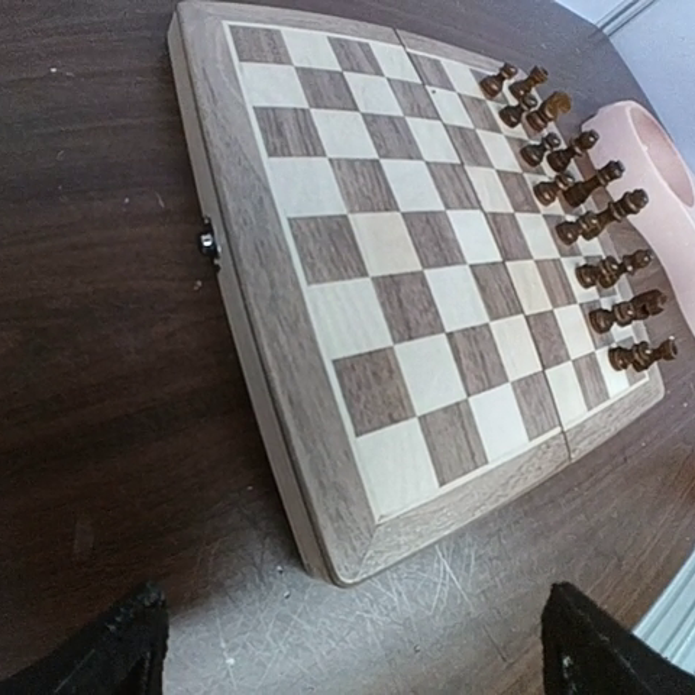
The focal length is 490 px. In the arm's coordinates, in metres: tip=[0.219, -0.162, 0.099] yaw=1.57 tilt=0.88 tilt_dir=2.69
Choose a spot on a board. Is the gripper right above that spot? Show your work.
Board: pixel (430, 375)
Spot straight below the gripper: (242, 574)
Error right in the image ≈ 0.069 m
Error up in the image ≈ 0.082 m
Image right, in the arm's axes = (cos(yaw), sin(yaw)) = (cos(1.57), sin(1.57)) = (0.001, 1.000)
Image up, in the arm's axes = (-sin(yaw), cos(yaw)) = (-1.000, 0.001)
Move = error right × image right + error up × image up = 0.069 × (0.001, 1.000) + 0.082 × (-1.000, 0.001) = (-0.082, 0.069) m
New position = tip + move = (0.219, -0.162) + (-0.082, 0.069) = (0.137, -0.093) m
Distance to move = √((-0.082)² + 0.069²) = 0.107 m
Lined up (within 0.02 m)? 0.107 ≥ 0.02, so no
